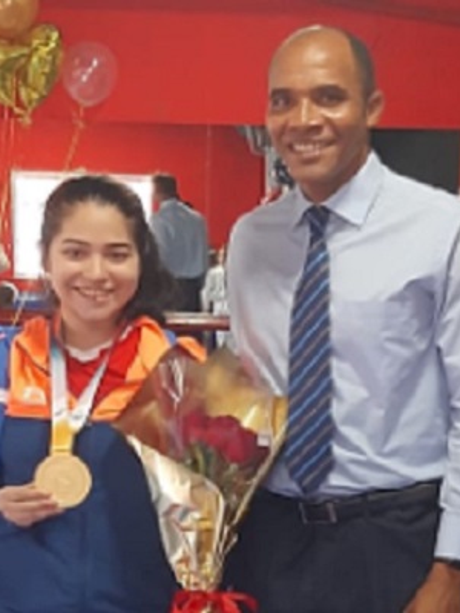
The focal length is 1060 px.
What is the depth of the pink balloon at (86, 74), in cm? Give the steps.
Edges: (89, 41), (89, 107)
Physical span: about 29.5 cm
Span in pixels = 107 - 41 = 66 px
Depth = focal length * physical span / span in pixels = 1060 * 29.5 / 66 = 473.8 cm
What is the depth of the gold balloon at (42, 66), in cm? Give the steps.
Edges: (51, 24), (26, 120)
Physical span: about 40.4 cm
Span in pixels = sqrt((51 - 26)^2 + (120 - 24)^2) = 99 px
Depth = focal length * physical span / span in pixels = 1060 * 40.4 / 99 = 432.6 cm
